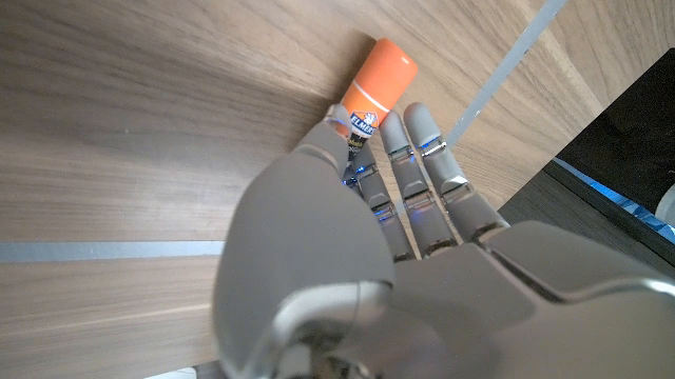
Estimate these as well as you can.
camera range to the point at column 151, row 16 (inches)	4
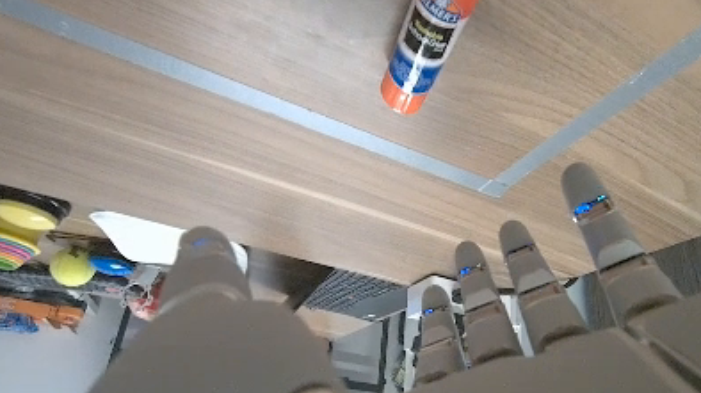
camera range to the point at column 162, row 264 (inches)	30
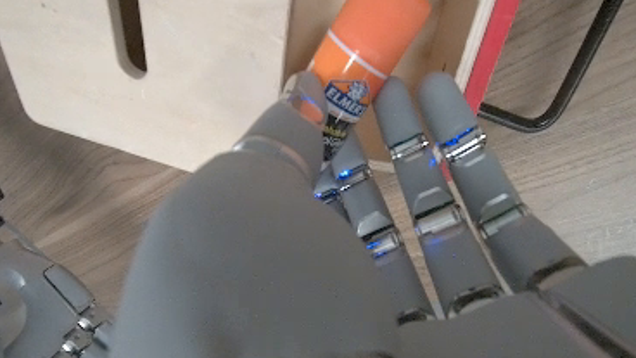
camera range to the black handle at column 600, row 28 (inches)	9
